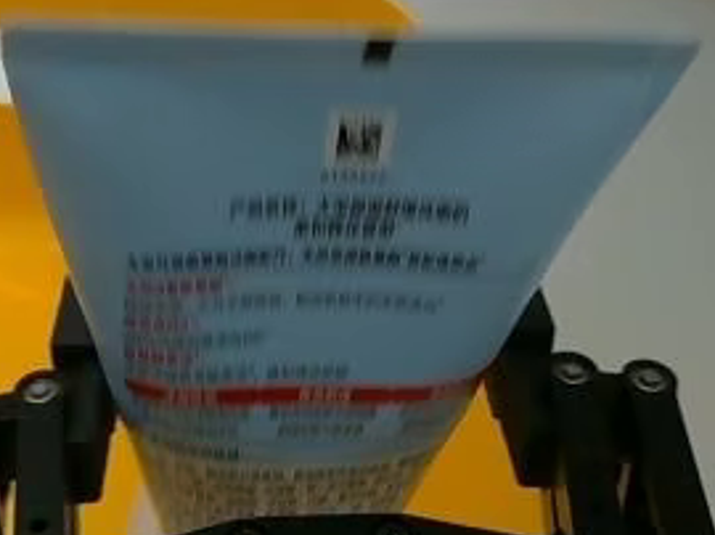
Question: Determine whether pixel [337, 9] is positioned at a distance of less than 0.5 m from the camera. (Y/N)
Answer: Y

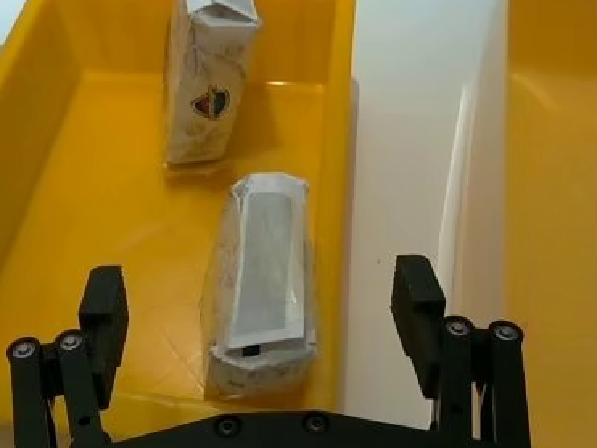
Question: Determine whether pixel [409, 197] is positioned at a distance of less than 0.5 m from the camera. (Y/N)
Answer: Y

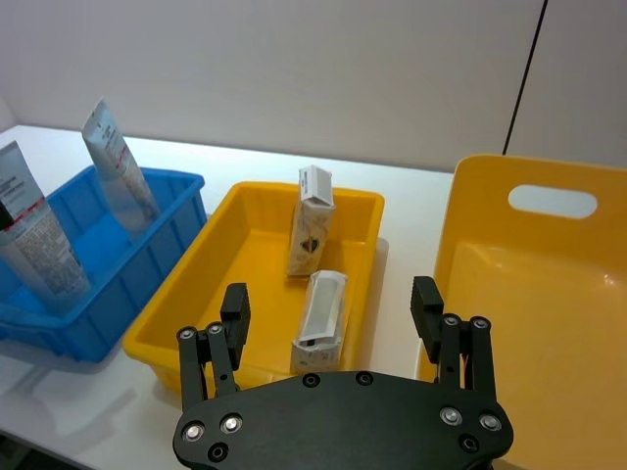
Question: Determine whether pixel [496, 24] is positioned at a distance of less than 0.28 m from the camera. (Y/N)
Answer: N

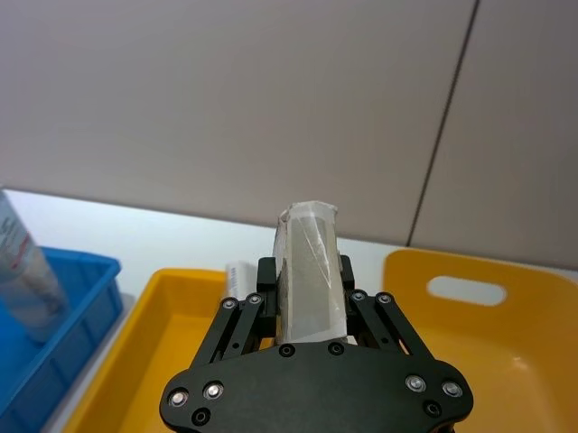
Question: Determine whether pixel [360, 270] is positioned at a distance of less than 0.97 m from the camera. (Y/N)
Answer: Y

